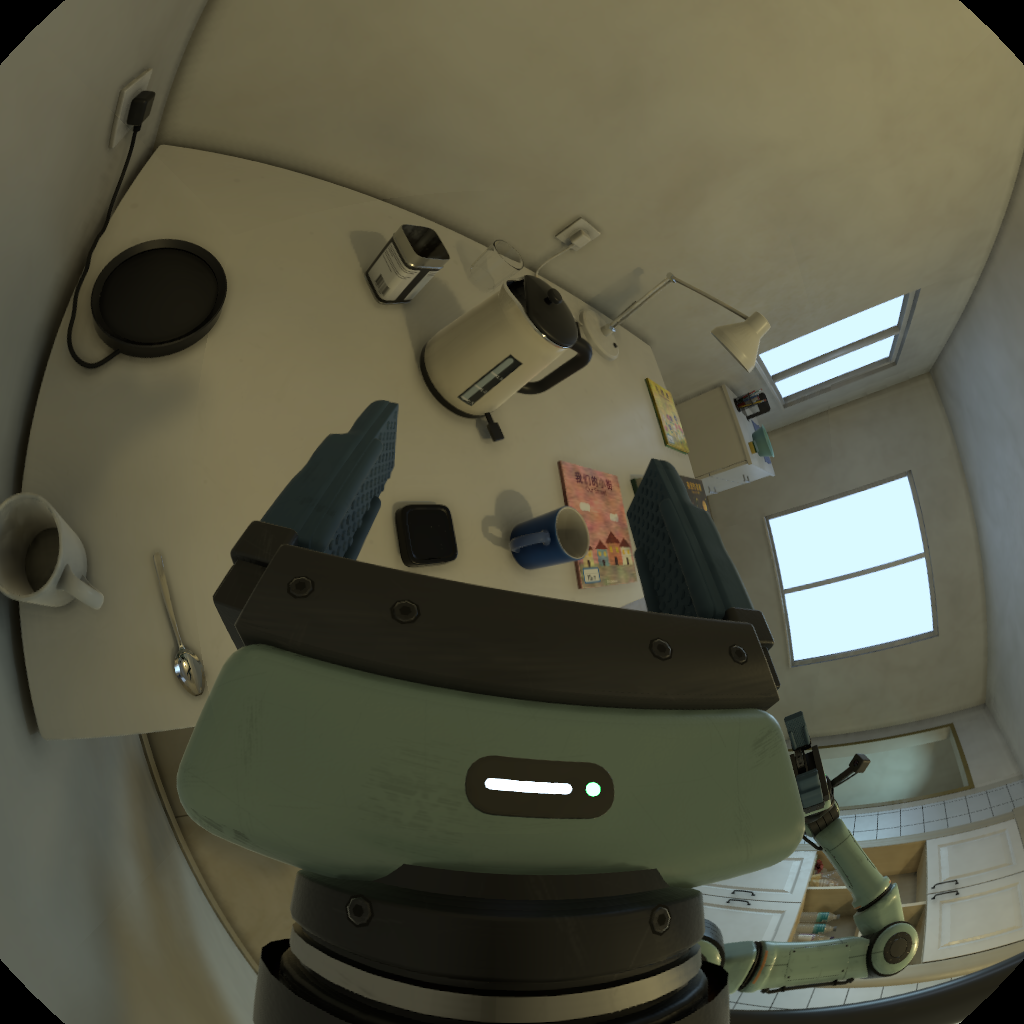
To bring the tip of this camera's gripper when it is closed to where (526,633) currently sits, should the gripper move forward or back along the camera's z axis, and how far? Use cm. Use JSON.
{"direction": "back", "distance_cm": 9.0}

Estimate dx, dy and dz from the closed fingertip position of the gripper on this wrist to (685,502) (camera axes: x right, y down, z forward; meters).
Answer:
(0.053, 0.016, -0.027)

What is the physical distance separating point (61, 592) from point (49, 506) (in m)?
0.071

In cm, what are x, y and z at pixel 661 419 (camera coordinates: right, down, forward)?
(46.9, -29.0, 120.5)

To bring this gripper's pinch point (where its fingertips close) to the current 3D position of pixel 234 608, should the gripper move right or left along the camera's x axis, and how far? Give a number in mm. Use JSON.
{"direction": "left", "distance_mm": 55}

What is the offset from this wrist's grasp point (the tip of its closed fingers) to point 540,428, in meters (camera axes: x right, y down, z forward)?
(0.050, -0.138, 0.606)

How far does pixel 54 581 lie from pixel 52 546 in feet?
0.329

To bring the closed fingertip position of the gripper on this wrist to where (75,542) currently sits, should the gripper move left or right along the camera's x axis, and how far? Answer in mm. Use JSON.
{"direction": "left", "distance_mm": 365}

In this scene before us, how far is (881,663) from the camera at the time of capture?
228.1cm

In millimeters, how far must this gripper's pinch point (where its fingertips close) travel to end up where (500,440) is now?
527

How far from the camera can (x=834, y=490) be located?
8.765 feet

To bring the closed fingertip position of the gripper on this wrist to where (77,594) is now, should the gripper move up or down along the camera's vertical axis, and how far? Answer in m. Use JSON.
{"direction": "down", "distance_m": 0.080}

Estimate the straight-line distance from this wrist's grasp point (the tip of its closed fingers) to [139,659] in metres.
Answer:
0.389

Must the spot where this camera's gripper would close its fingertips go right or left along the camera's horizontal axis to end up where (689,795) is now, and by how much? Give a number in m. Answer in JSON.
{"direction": "right", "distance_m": 0.021}

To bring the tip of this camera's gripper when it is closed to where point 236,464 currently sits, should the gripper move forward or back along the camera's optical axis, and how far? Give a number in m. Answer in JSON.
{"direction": "forward", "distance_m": 0.214}

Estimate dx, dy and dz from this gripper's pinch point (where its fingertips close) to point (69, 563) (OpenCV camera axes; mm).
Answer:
(-343, 59, 28)

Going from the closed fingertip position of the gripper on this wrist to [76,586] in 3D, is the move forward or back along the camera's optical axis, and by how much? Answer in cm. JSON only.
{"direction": "forward", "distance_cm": 2.2}

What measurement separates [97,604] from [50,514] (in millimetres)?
89

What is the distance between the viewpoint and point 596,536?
0.775 metres

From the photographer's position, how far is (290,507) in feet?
0.280
